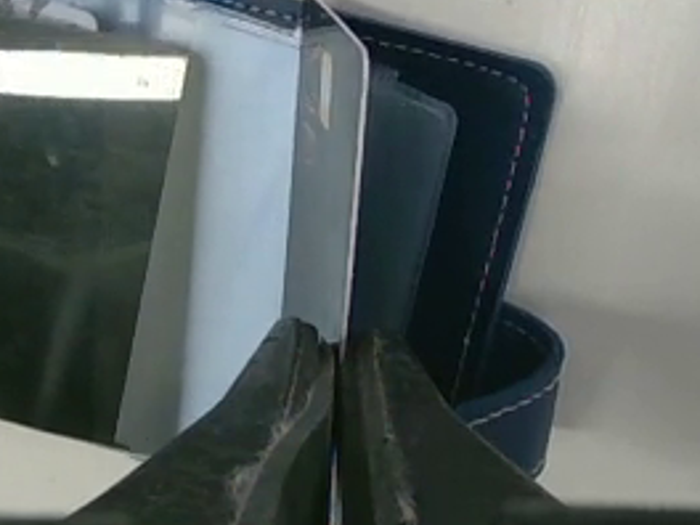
Q1. With the surface at (277, 513) as zero, what's the depth of the VIP card at pixel (332, 168), in centimeters?
A1. 9.4 cm

Q2. how far away is the surface at (658, 117) from the camera in this shot
(in centimeters)
A2. 16.2 cm

Q3. distance camera the surface at (462, 186)
(in centimeters)
A3. 17.4 cm

Q4. distance from camera to the surface at (624, 420), in centimeters?
A4. 18.0 cm

Q5. How far from the camera would you say the surface at (274, 139) is, in centimeters?
A5. 18.2 cm

